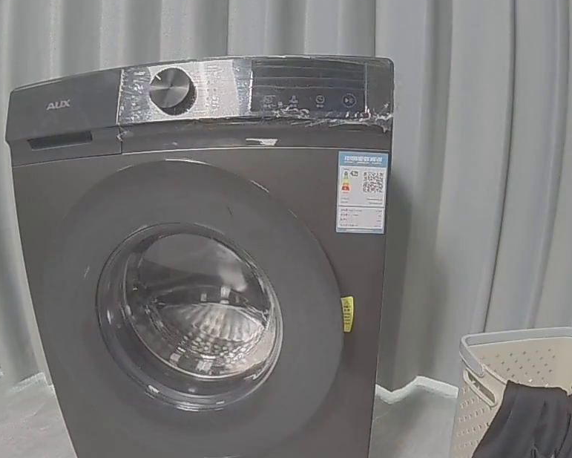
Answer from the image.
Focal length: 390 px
1. Not the pixel distance, the real one: how far is the spot at pixel 495,341 from the spot at pixel 115,269?
From the spot at pixel 495,341 to the spot at pixel 115,269 it is 79 centimetres.
2. Not the pixel distance, the real one: how far is the spot at pixel 457,333 from the spot at pixel 478,203?
From the spot at pixel 457,333 to the spot at pixel 478,203 it is 41 centimetres.
3. Not the pixel distance, the real one: how far is the spot at pixel 473,364 from the spot at pixel 454,15?
From the spot at pixel 473,364 to the spot at pixel 454,15 it is 98 centimetres.
4. What distance separates the spot at pixel 478,203 from the camera?
Looking through the camera, the spot at pixel 478,203 is about 105 centimetres away.
